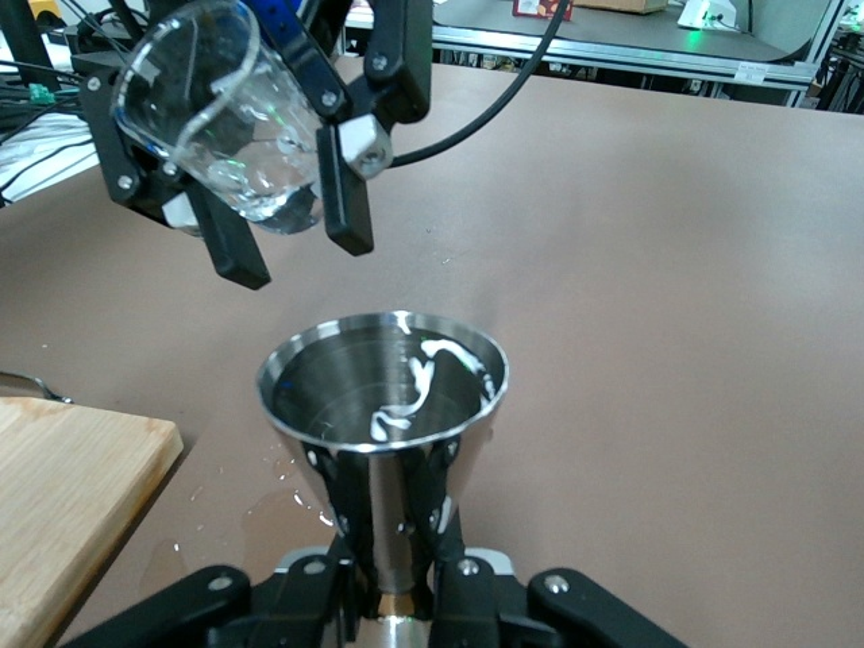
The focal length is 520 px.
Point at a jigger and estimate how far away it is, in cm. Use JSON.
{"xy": [382, 401], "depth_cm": 12.0}
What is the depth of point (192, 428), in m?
0.272
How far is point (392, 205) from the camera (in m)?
0.512
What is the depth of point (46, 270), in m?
0.379
